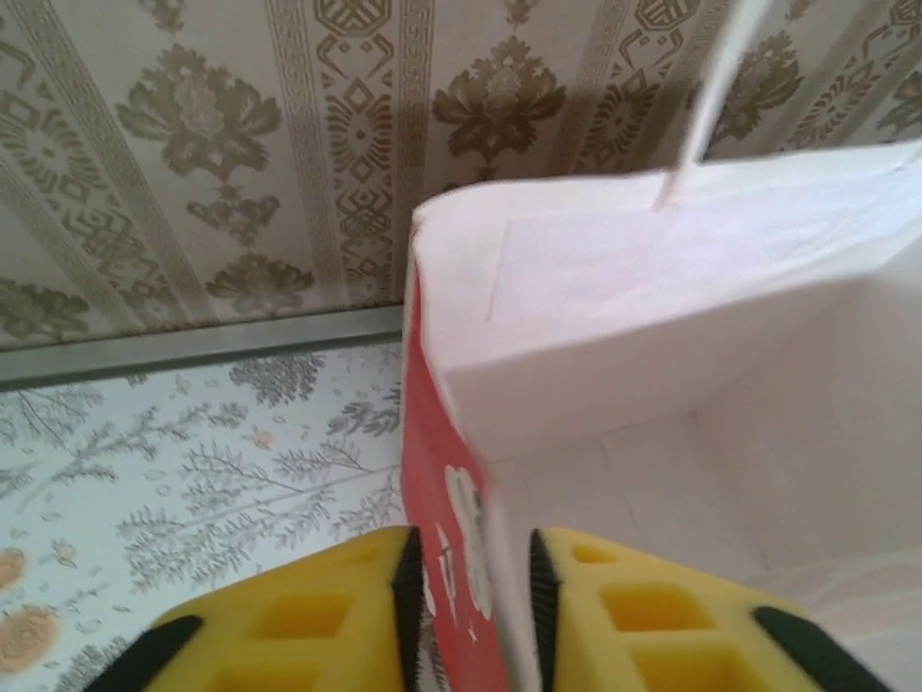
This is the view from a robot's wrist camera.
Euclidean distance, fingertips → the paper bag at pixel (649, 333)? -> Roughly 0.159 m.
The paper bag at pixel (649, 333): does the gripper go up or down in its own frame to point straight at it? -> Down.
